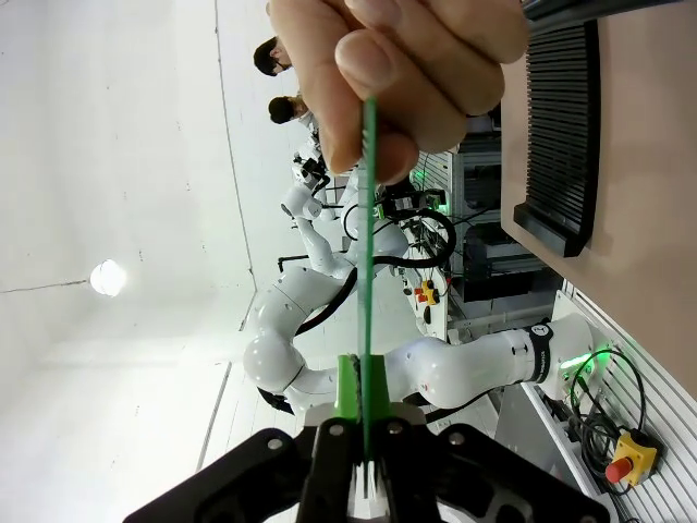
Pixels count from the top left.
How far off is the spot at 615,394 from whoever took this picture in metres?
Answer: Approximately 0.63 metres
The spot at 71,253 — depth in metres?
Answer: Approximately 4.70 metres
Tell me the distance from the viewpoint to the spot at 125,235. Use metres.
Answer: Approximately 4.81 metres
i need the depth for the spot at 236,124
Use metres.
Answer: Approximately 4.50 metres
